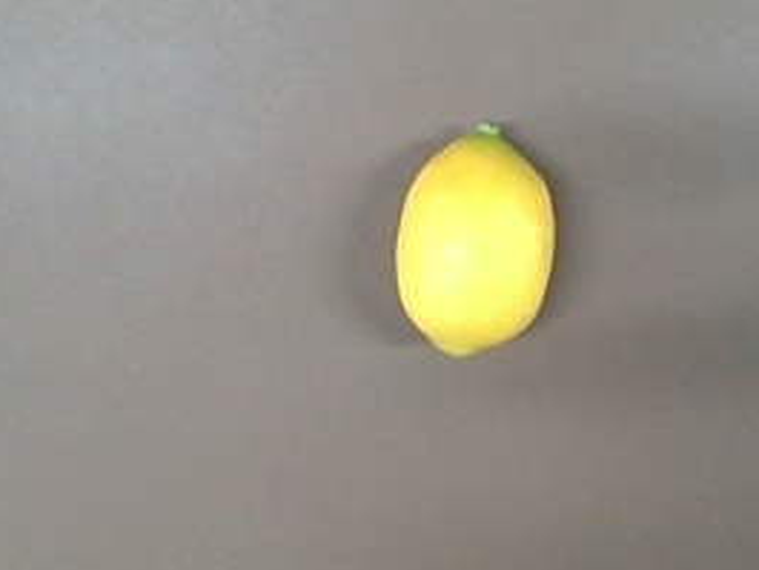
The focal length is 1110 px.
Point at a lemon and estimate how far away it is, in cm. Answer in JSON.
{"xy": [476, 230], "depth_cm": 42.9}
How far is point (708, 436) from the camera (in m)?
0.500
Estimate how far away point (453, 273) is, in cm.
43.1
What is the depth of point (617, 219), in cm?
48.4
